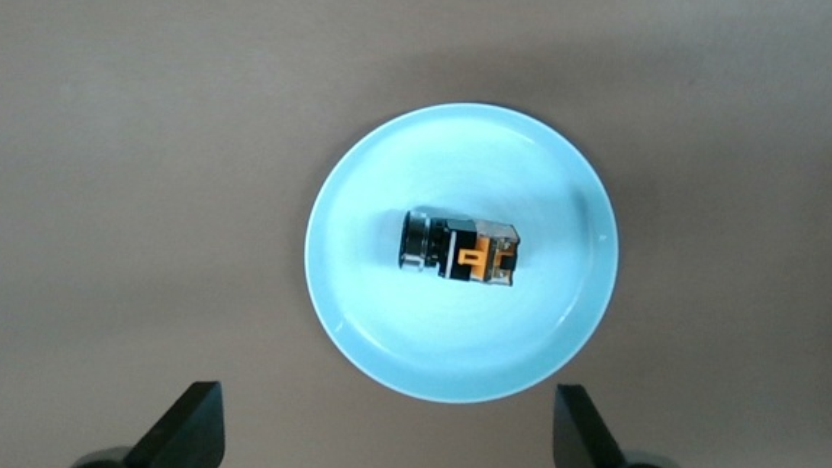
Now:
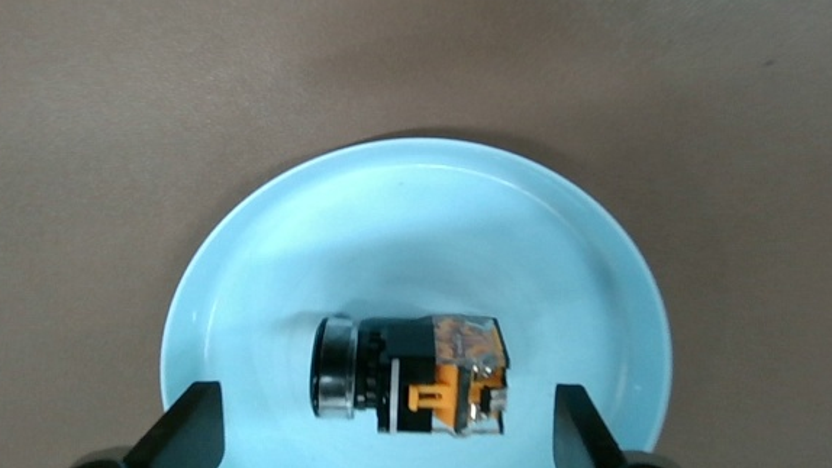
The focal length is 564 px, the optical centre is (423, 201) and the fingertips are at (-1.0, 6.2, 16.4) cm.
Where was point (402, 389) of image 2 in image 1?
[456, 250]
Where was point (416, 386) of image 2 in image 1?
[464, 249]
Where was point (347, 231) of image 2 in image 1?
[424, 160]
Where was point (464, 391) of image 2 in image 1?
[491, 256]
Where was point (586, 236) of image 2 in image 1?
[570, 175]
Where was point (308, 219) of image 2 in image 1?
[399, 152]
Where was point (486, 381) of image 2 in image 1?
[505, 252]
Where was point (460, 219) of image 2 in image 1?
[493, 158]
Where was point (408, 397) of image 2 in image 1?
[458, 256]
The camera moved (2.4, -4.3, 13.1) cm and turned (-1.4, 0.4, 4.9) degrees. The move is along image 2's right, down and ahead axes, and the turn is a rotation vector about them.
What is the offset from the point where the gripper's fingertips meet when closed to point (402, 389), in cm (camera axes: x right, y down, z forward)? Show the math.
Match in image 1: (456, 250)
Lens distortion: small
Without the rotation = (456, 250) rotated by (1.4, -0.4, -4.9) degrees = (455, 233)
Disparity in y = 233 - 389 = -156 px
Pixels from centre = 233 - 201 = 32 px
Depth = (focal length × move down - pixels from centre × move ahead) / disparity = (564 × (-4.3) - 32 × 13.1) / (-156) = (-2425.2 - 419.2) / (-156) = -2844.4 / (-156) = 18.2 cm
Right of the camera = (x - centre x) × depth / focal length = (402 - 423) × 18.2 / 564 = -0.7 cm
Down from the camera = (y - centre y) × depth / focal length = (389 - 201) × 18.2 / 564 = 6.1 cm
Offset = (right, down, depth) - fingertips = (-0.7, 6.1, 18.2) - (-1.0, 6.2, 16.4) = (0.3, -0.1, 1.8) cm
Would closing now pinch that exact spot? no
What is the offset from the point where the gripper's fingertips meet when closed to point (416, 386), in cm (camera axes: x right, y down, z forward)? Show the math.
Match in image 1: (464, 249)
Lens distortion: small
Without the rotation = (464, 249) rotated by (1.4, -0.4, -4.9) degrees = (463, 232)
Disparity in y = 232 - 386 = -154 px
Pixels from centre = 232 - 201 = 31 px
Depth = (focal length × move down - pixels from centre × move ahead) / disparity = (564 × (-4.3) - 31 × 13.1) / (-154) = (-2425.2 - 406.1) / (-154) = -2831.3 / (-154) = 18.4 cm
Right of the camera = (x - centre x) × depth / focal length = (416 - 423) × 18.4 / 564 = -0.2 cm
Down from the camera = (y - centre y) × depth / focal length = (386 - 201) × 18.4 / 564 = 6.0 cm
Offset = (right, down, depth) - fingertips = (-0.2, 6.0, 18.4) - (-1.0, 6.2, 16.4) = (0.8, -0.2, 2.0) cm
Would closing now pinch that exact spot? no
